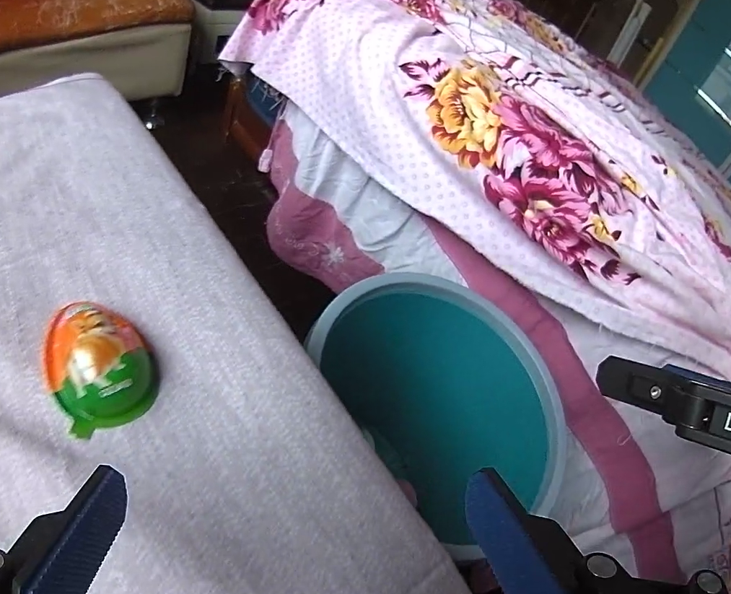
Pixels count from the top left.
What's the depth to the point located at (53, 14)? 64.0cm.
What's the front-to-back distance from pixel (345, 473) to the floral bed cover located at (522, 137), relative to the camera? 20.7cm.
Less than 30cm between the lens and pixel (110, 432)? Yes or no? Yes.
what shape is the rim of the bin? The rim is round.
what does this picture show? A gripper's view of a colourful egg-shaped package on a grey cloth surface, next to a teal bin and a bed with a flowery cover.
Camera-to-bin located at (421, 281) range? 38.2cm.
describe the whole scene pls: A small orange and green egg-shaped item sits on a light grey fabric-covered surface, with an open teal bin on the floor beside it. Behind the bin is a bed with a pink and white cover printed with large flowers. Dark gripper parts show along the bottom and right edges.
